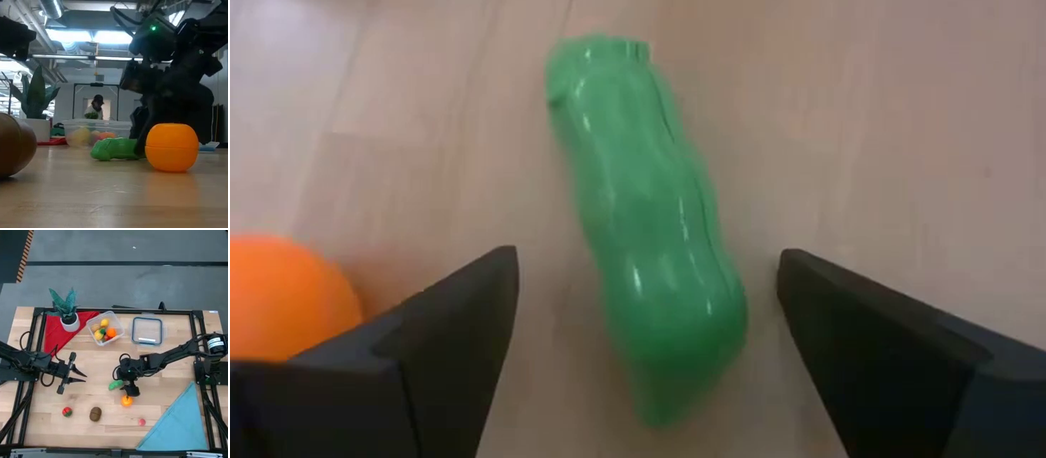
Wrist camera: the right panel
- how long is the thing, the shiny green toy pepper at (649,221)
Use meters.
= 0.083
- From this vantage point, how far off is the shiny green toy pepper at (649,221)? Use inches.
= 3.6
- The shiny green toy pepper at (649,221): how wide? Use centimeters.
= 2.8
